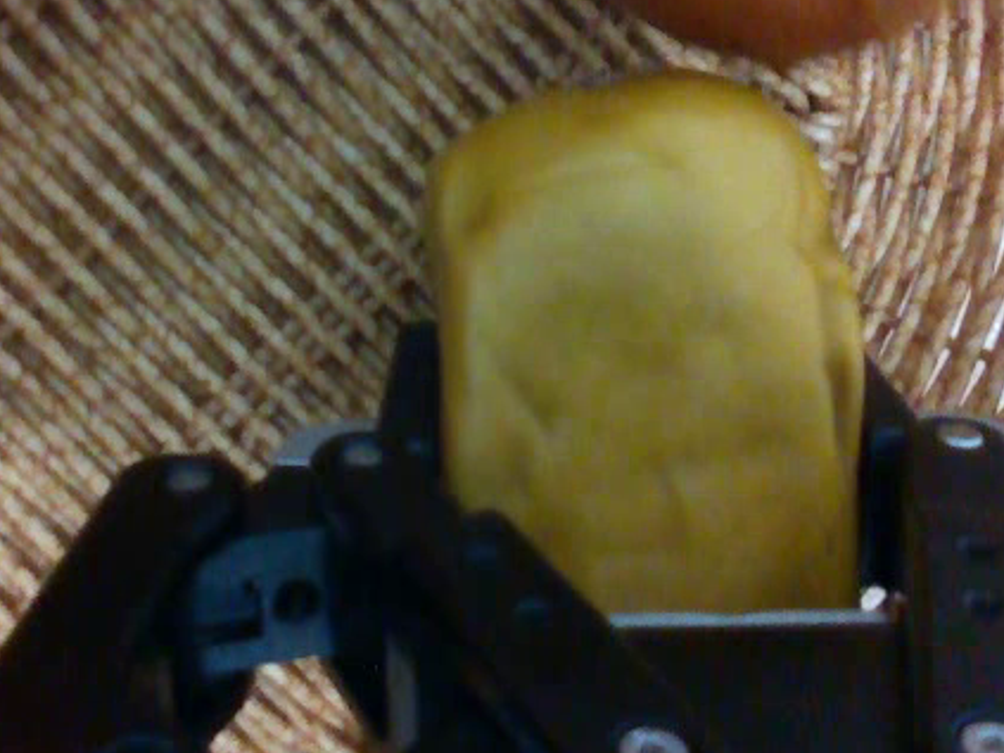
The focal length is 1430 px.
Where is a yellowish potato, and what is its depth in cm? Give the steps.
Location: (649, 305)
Endpoints: (442, 364), (861, 331)
Size in pixels = sqrt((861 - 442)**2 + (364 - 331)**2) = 420 px
Actual size ~ 4.6 cm
Depth = focal length * actual size / size in pixels = 1430 * 4.6 / 420 = 15.7 cm
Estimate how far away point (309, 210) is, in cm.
20.4
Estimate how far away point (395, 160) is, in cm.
20.7
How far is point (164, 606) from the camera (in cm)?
12.4
